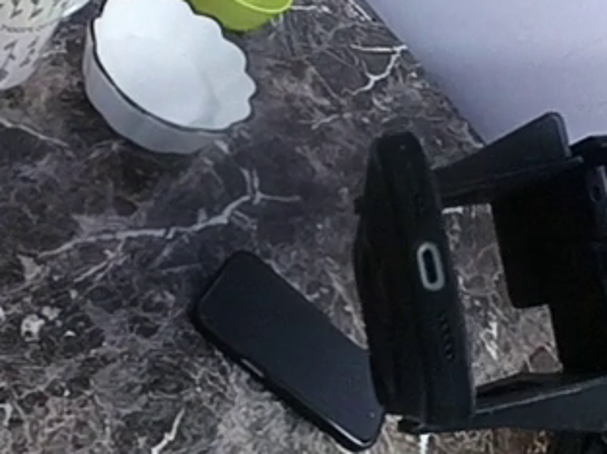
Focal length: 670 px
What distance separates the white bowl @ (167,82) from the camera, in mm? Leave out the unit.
490
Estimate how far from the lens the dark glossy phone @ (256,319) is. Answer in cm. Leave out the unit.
42.4
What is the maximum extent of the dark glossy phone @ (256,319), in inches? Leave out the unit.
5.9
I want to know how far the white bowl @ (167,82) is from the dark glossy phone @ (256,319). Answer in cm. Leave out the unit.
19.7
